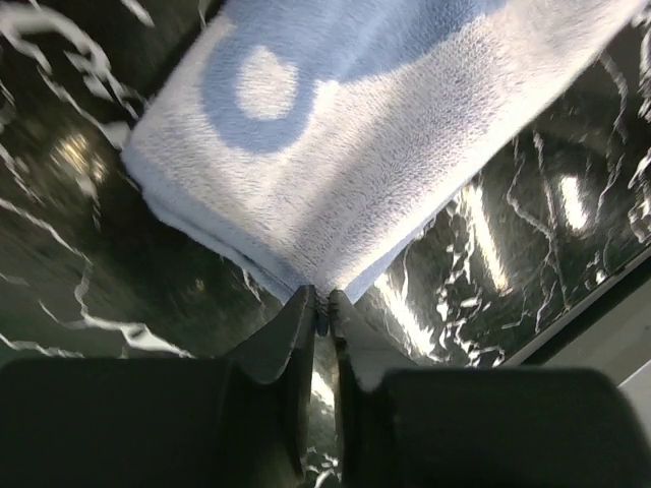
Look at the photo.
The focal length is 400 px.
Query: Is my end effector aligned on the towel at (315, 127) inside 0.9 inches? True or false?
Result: false
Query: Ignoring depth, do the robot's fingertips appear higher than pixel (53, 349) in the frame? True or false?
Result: true
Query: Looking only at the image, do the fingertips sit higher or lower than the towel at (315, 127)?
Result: lower
